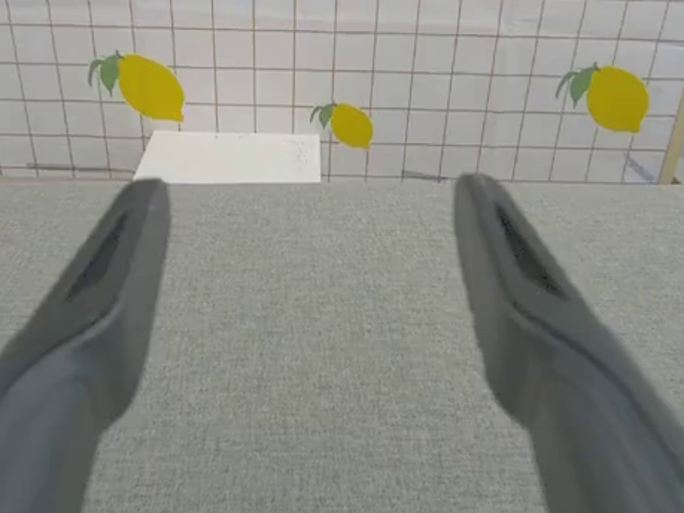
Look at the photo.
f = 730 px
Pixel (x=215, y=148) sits 90.8 cm from the camera.
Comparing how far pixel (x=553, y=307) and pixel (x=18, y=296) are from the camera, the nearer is pixel (x=553, y=307).
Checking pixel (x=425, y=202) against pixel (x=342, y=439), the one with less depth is pixel (x=342, y=439).
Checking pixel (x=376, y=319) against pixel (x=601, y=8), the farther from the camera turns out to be pixel (x=601, y=8).
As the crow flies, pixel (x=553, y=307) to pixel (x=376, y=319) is 23.9 cm.
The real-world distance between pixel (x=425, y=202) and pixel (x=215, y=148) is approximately 54.1 cm.
